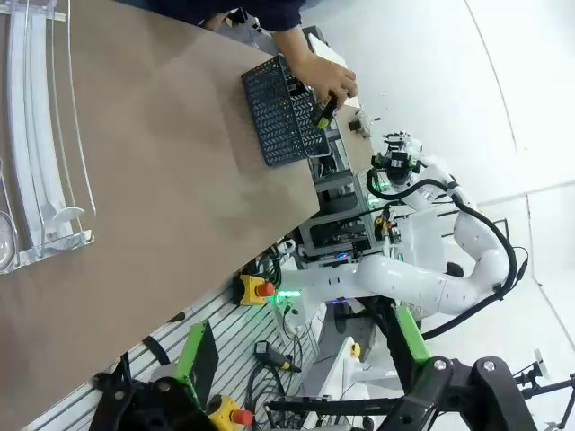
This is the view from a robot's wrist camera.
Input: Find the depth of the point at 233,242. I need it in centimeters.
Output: 69.0cm.
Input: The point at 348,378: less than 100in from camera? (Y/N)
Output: Y.
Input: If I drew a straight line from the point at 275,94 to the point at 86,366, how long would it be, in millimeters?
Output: 759mm.
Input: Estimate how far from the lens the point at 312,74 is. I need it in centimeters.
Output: 68.5cm.
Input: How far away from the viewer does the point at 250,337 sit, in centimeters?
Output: 89.6cm.
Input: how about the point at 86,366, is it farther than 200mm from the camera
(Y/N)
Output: Y.
